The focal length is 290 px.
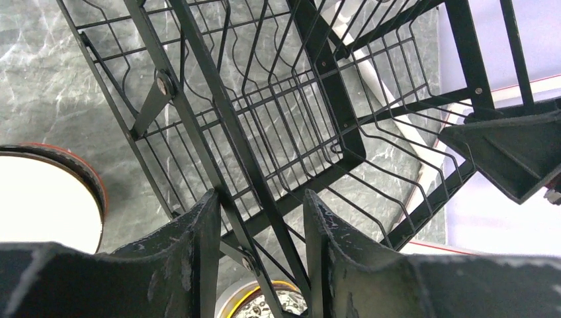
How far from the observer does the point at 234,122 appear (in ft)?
0.417

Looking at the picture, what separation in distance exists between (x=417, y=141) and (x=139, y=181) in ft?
1.675

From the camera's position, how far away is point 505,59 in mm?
598

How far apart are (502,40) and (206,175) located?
674mm

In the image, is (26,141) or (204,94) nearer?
(26,141)

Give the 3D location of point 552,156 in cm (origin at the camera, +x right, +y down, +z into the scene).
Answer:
(19.0, -0.3, 19.7)

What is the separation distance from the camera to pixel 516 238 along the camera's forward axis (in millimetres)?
582

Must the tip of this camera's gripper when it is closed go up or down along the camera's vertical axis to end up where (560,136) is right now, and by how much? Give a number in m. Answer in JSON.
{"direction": "up", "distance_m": 0.034}

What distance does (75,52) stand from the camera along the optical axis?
306 mm

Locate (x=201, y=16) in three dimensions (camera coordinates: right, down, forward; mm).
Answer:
(-104, -191, 377)

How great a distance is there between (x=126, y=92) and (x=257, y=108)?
17.0cm

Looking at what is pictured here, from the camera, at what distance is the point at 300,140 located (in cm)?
45.3

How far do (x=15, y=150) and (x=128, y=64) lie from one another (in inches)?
6.56

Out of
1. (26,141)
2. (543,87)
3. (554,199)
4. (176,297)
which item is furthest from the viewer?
(543,87)

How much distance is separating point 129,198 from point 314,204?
281 millimetres

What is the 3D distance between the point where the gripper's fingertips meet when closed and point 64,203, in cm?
16.3

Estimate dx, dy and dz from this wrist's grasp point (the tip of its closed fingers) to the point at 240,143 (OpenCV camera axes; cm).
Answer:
(-1.2, -2.5, -1.9)

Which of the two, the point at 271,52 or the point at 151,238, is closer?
the point at 151,238

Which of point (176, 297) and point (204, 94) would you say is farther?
point (204, 94)

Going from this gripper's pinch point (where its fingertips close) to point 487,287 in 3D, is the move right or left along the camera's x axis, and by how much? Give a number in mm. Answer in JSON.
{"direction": "right", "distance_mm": 29}

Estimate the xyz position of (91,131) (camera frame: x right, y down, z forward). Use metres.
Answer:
(-0.207, -0.032, 0.312)

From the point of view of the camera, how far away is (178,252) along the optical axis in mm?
81

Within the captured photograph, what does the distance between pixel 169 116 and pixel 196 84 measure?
0.183ft

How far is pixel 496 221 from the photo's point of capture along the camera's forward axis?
612 mm

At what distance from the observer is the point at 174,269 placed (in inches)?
3.15

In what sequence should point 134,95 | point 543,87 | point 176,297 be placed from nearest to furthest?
point 176,297, point 134,95, point 543,87

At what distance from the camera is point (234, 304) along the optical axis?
31.0cm
